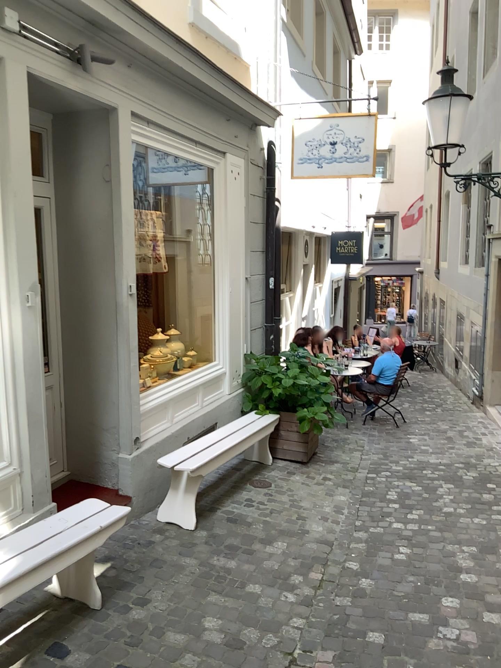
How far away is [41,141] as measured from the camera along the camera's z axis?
12.0ft

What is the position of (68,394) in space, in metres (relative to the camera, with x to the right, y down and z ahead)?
(-1.30, 0.44, 3.95)

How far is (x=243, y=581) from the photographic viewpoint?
312 centimetres

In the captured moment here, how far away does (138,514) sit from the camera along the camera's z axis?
3.84 m

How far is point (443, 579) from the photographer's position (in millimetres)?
3225

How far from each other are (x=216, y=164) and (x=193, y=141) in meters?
0.51

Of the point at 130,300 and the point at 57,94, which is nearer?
the point at 57,94

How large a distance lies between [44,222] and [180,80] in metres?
1.50

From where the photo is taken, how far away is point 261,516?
4.07 metres

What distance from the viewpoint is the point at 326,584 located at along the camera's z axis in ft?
10.3

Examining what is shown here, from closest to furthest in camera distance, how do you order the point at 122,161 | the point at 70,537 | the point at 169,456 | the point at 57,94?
the point at 70,537 < the point at 57,94 < the point at 122,161 < the point at 169,456

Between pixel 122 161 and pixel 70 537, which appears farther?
pixel 122 161

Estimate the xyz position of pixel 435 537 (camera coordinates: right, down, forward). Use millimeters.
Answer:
(1259, 1404, 3811)

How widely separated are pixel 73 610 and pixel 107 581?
30 cm

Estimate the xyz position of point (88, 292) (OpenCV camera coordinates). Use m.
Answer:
(-1.10, -0.27, 3.77)

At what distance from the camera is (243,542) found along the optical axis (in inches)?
142

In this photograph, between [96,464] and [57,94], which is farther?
[96,464]

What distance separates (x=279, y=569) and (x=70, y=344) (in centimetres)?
203

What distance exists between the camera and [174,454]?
3.89 m

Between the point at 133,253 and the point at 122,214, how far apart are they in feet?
2.91

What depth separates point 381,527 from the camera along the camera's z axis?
3986mm

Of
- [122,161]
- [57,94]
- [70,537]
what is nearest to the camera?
[70,537]

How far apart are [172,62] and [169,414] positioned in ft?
8.32
